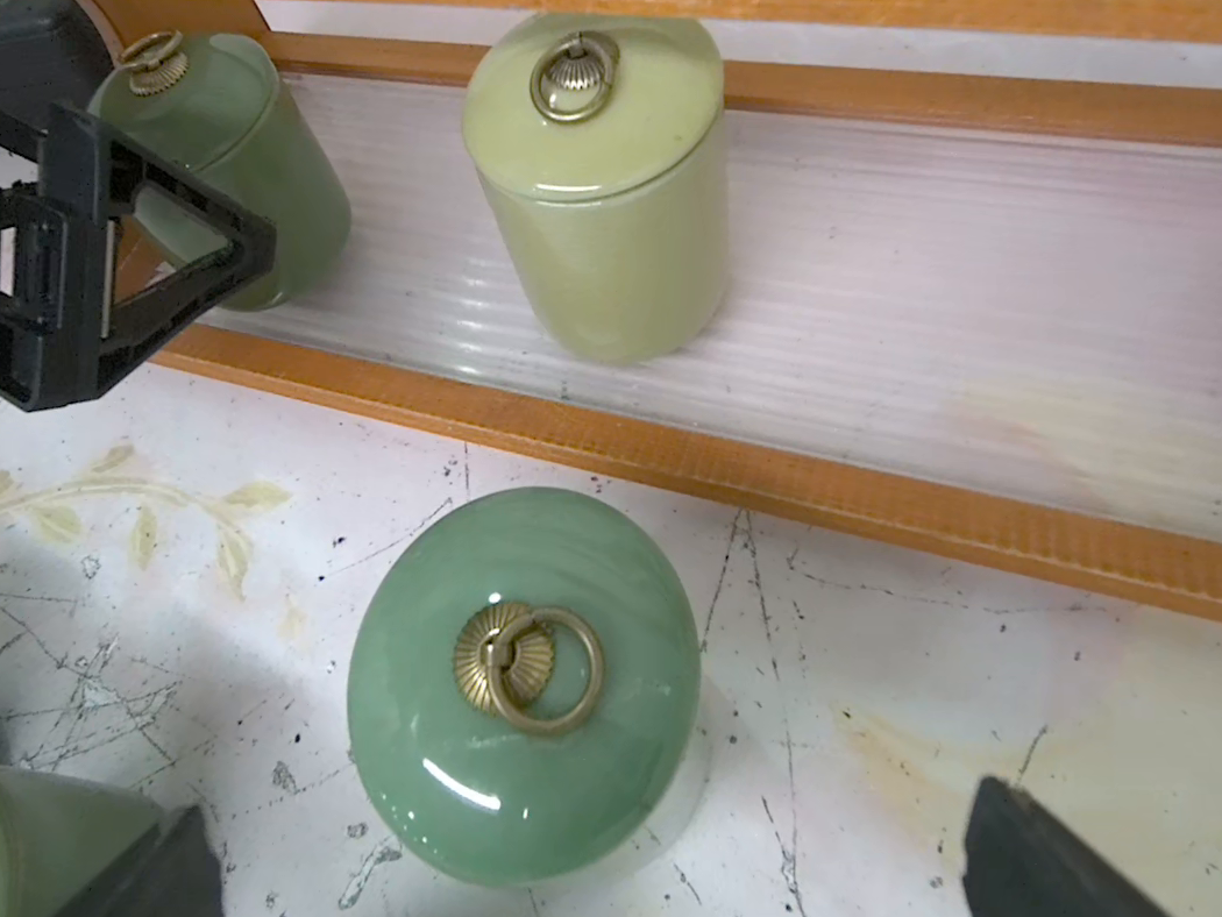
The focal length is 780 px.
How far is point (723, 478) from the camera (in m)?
0.249
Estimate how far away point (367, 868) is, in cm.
23.8
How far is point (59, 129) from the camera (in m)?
0.184
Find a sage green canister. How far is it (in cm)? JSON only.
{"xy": [197, 100], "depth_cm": 27.0}
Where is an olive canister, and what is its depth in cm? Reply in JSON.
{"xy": [592, 96], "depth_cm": 21.6}
